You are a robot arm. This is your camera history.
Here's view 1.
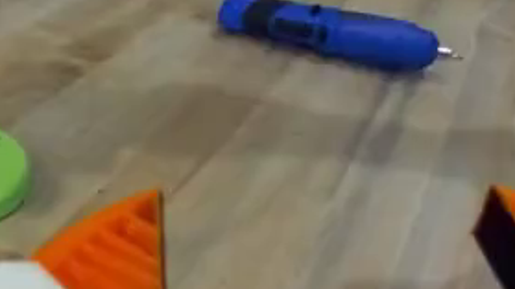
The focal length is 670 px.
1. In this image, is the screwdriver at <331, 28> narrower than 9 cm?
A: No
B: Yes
B
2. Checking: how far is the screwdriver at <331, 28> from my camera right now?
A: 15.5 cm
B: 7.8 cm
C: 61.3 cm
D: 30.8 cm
C
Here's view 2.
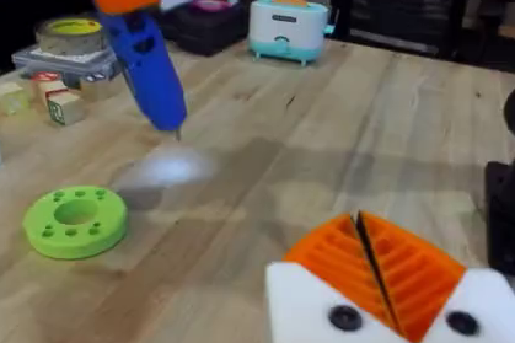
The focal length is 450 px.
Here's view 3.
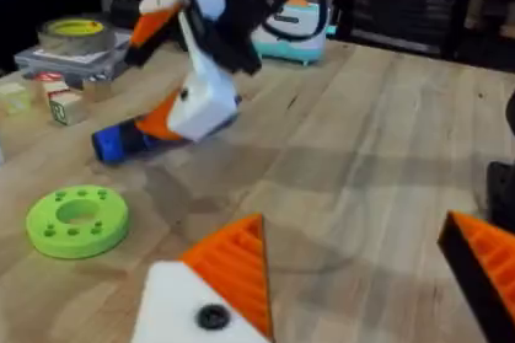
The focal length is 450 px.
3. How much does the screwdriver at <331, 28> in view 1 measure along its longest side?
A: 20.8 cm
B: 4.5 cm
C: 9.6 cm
A
